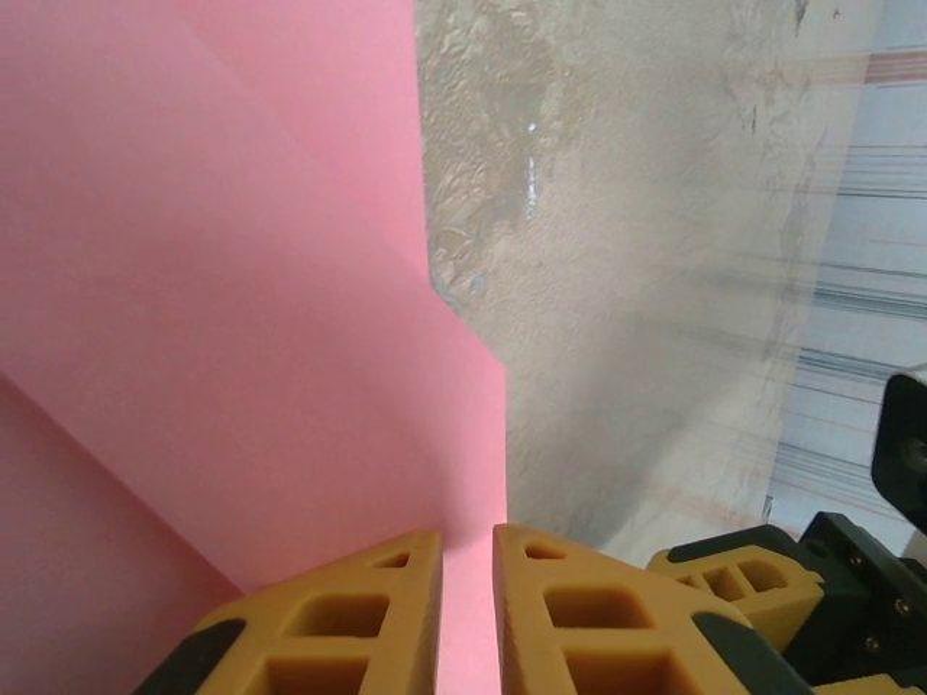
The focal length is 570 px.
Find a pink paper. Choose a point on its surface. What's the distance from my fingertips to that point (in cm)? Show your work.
Where the fingertips would meet: pixel (462, 549), depth ≈ 9.4 cm
Pink paper: pixel (242, 346), depth ≈ 6.7 cm
Forward = object depth − fingertip depth = 6.7 − 9.4 = -2.7 cm
Right of the fingertips ≈ -2.6 cm
Down from the fingertips ≈ -3.4 cm
Straight-line distance = √(forward² + right² + down²) = √((-2.7)² + (-2.6)² + (-3.4)²) = 5.1 cm
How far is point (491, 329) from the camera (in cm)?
12.1
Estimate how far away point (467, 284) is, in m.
0.11
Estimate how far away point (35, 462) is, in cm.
5.6
